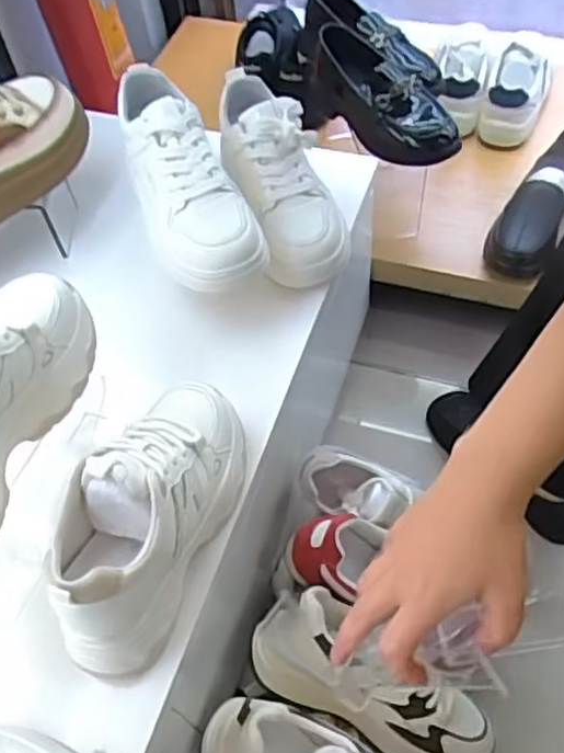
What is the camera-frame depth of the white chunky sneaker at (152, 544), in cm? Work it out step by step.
Edge pixels: (209, 385), (69, 658)
Physical size across the line of sight ≈ 22.7 cm
Size in pixels = √((209 - 69)² + (658 - 385)²) = 307 px
Focal length ≈ 700 px
Depth = focal length · physical size / size in pixels = 700 · 22.7 / 307 = 51.8 cm
